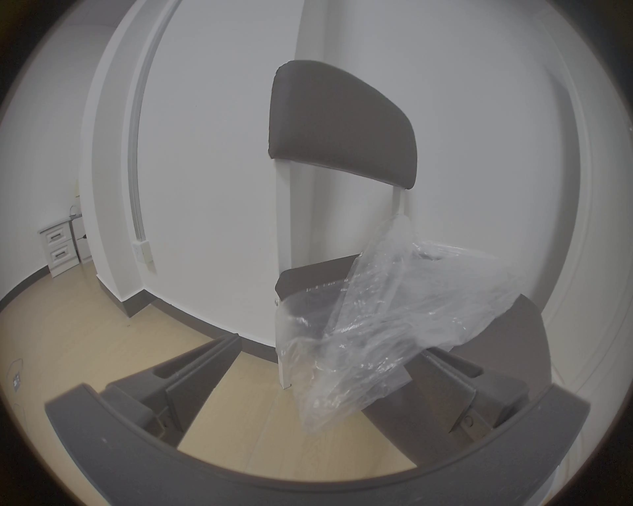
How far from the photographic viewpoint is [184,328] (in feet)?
1.940

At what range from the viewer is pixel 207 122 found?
30.6 cm

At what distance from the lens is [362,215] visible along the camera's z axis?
1.887 feet

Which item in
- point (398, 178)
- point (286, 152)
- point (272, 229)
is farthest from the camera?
point (398, 178)

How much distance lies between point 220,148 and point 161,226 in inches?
14.50

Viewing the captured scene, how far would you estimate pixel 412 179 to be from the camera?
385mm

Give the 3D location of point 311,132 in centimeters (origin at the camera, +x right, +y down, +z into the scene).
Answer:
(-0.7, -17.2, 21.1)

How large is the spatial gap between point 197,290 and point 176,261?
0.124 metres

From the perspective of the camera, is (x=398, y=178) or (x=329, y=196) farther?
(x=329, y=196)

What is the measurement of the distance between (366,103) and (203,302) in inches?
28.14

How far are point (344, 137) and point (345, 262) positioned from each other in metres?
0.214

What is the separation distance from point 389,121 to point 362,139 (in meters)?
0.116

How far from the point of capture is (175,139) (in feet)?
1.107

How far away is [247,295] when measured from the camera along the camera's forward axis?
44.7 cm

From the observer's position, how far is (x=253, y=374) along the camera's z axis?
1.565ft

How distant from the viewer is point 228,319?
1.665 feet

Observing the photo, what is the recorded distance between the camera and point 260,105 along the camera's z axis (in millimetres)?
275

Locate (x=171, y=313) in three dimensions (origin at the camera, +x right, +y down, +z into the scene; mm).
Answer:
(-666, 274, 612)

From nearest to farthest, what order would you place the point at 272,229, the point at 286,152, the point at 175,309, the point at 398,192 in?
the point at 286,152 < the point at 272,229 < the point at 398,192 < the point at 175,309

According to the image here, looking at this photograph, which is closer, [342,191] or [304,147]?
[304,147]

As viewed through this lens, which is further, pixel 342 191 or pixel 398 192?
pixel 342 191

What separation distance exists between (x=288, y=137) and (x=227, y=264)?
0.354 m

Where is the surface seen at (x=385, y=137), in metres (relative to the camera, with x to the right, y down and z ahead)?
(0.143, -0.240, 0.292)
